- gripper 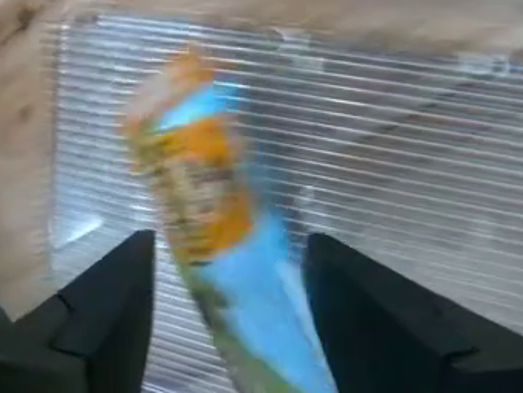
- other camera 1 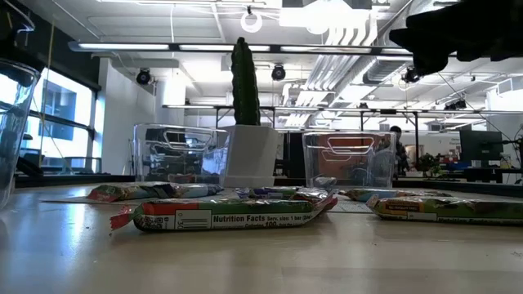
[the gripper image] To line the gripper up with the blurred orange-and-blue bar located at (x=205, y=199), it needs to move 0.7 cm to the left.
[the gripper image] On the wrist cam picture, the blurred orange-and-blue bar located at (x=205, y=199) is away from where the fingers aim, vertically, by 1.0 cm up.
